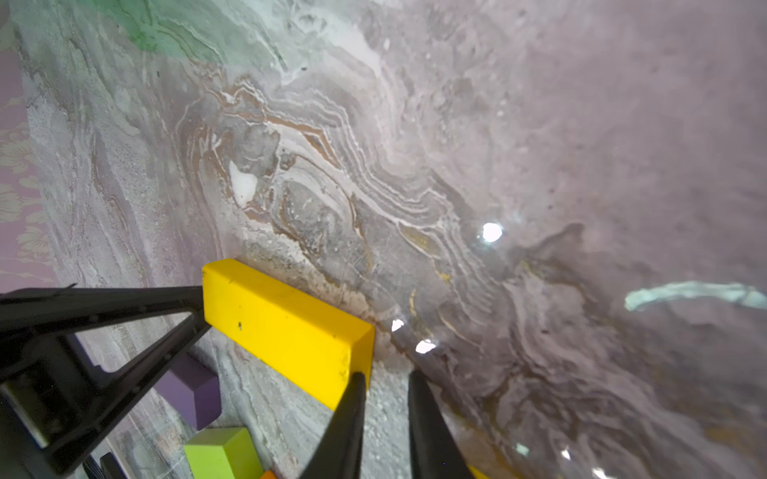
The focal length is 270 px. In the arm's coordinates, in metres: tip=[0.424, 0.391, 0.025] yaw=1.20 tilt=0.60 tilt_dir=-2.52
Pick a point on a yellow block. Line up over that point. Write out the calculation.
Yellow block: pixel (312, 341)
Where the gripper would land: (394, 376)
Gap right in the picture ≈ -0.025 m
Gap up in the picture ≈ 0.014 m
Picture right, in the arm's axes = (cos(yaw), sin(yaw)) = (cos(1.20), sin(1.20)) = (0.362, 0.932)
Picture up, in the arm's axes = (-sin(yaw), cos(yaw)) = (-0.932, 0.362)
Move = gap right × picture right + gap up × picture up = -0.025 × (0.362, 0.932) + 0.014 × (-0.932, 0.362) = (-0.022, -0.018) m
New position = tip + move = (0.424, 0.391) + (-0.022, -0.018) = (0.402, 0.373) m
Length of the move = √((-0.022)² + (-0.018)²) = 0.028 m
Lined up already (within 0.02 m)? 0.028 ≥ 0.02, so no
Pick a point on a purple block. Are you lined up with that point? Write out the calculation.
Purple block: pixel (187, 386)
Where the gripper would land: (394, 376)
Gap right in the picture ≈ -0.135 m
Gap up in the picture ≈ -0.046 m
Picture right, in the arm's axes = (cos(yaw), sin(yaw)) = (cos(1.20), sin(1.20)) = (0.362, 0.932)
Picture up, in the arm's axes = (-sin(yaw), cos(yaw)) = (-0.932, 0.362)
Move = gap right × picture right + gap up × picture up = -0.135 × (0.362, 0.932) + (-0.046) × (-0.932, 0.362) = (-0.006, -0.142) m
New position = tip + move = (0.424, 0.391) + (-0.006, -0.142) = (0.418, 0.249) m
Length of the move = √((-0.006)² + (-0.142)²) = 0.142 m
Lined up (within 0.02 m)? 0.142 ≥ 0.02, so no
